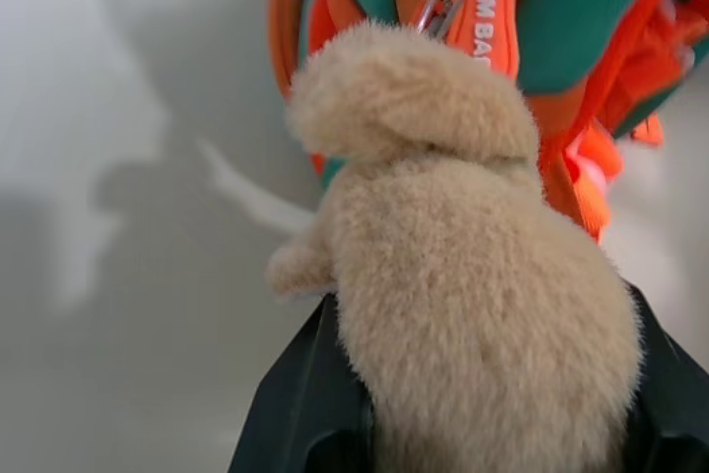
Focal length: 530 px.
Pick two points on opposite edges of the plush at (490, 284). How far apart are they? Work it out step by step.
Real size ≈ 3.5 cm
Edge pixels: (342, 341), (595, 244)
Apparent size = √((595 - 342)² + (341 - 244)²) = 271 px
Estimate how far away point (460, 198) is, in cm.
6.8
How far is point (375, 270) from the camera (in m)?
0.065
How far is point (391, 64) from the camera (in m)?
0.070
